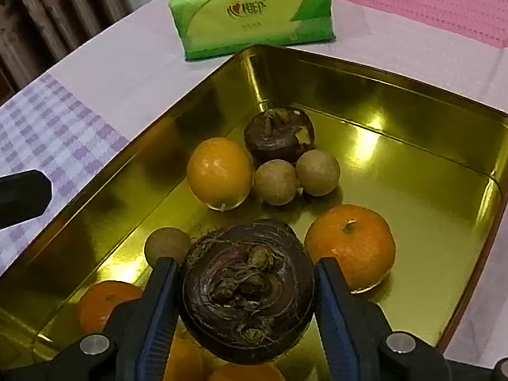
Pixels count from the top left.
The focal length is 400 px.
If this photo were printed as a transparency, would the tray at pixel 428,157 appear on the left or right when viewed face-up?
Answer:
right
Is the dark brown round fruit at pixel 246,291's center x pixel coordinate less than the orange at pixel 353,236's?
Answer:
yes
When passing the orange at pixel 353,236 over to the brown-green round fruit at pixel 274,178, does the object travel rightward in the photo?
Answer:
no
Sweeping a ruler's edge bottom-to-top across the picture, which object does it meet first, the brown-green round fruit at pixel 274,178 or the dark brown round fruit at pixel 246,291?
Answer:
the dark brown round fruit
After a quarter turn clockwise of the image, which of the dark brown round fruit at pixel 246,291 or the brown-green round fruit at pixel 274,178 lies closer to the right edge?
Answer:
the brown-green round fruit
